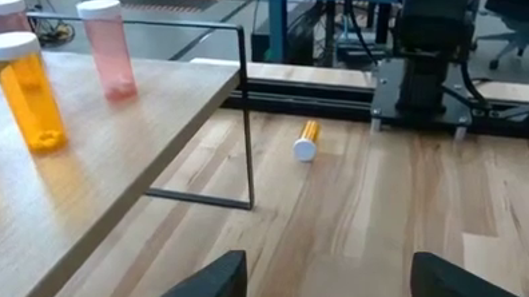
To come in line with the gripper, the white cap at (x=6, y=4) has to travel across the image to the right.
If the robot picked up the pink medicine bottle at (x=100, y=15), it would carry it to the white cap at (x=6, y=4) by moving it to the left in the frame.
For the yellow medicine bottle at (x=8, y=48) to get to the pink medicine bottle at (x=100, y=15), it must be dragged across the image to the right.
